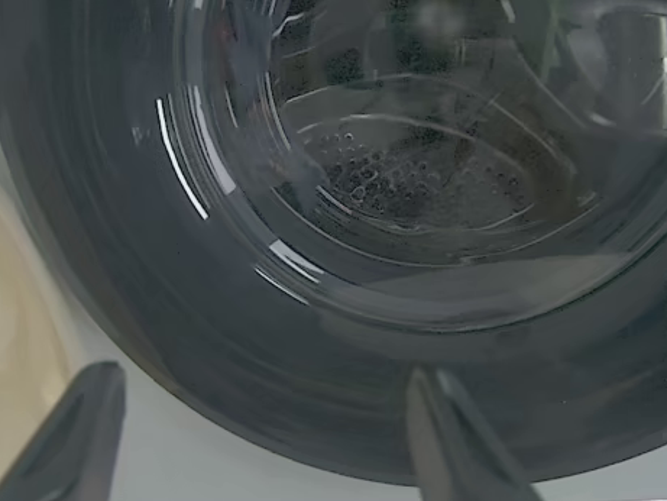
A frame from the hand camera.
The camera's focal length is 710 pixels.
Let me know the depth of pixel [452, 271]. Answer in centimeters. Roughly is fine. That's 45 centimeters.
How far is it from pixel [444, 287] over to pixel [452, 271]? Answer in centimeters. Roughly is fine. My estimate is 1 centimeter.
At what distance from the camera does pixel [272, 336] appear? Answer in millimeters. Somewhere near 456 millimeters.
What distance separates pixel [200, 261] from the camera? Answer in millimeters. That's 449 millimeters.
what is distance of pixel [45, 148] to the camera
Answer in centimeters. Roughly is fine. Maybe 41 centimeters.
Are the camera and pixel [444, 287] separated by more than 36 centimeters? yes
